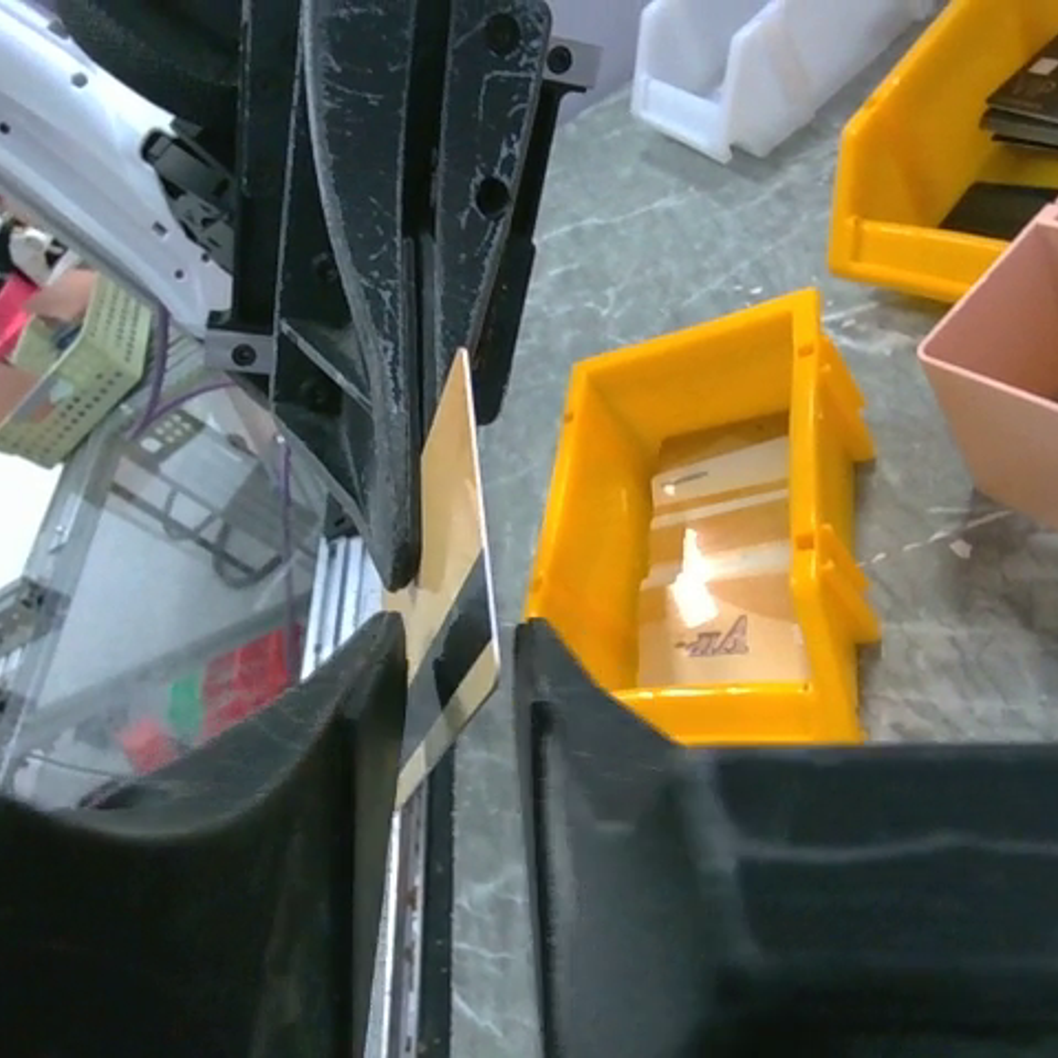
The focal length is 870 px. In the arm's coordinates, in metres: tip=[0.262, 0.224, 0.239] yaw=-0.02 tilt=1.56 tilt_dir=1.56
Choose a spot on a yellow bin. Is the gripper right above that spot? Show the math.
Yellow bin: pixel (699, 578)
Going straight down, the gripper lands at: (474, 620)
Error right in the picture ~ -0.035 m (measured parallel to the ground, though from here the point appears right of the landing spot)
Error up in the picture ~ 0.143 m
Picture right, in the arm's axes = (cos(yaw), sin(yaw)) = (cos(-0.02), sin(-0.02)) = (1.000, -0.020)
Picture up, in the arm's axes = (-sin(yaw), cos(yaw)) = (0.020, 1.000)
Move = error right * picture right + error up * picture up = -0.035 * (1.000, -0.020) + 0.143 * (0.020, 1.000) = (-0.032, 0.144) m
Goal = tip + move = (0.262, 0.224) + (-0.032, 0.144) = (0.230, 0.368) m
Length of the move = sqrt((-0.032)**2 + 0.144**2) = 0.148 m
Lined up (within 0.02 m)? 0.148 >= 0.02, so no
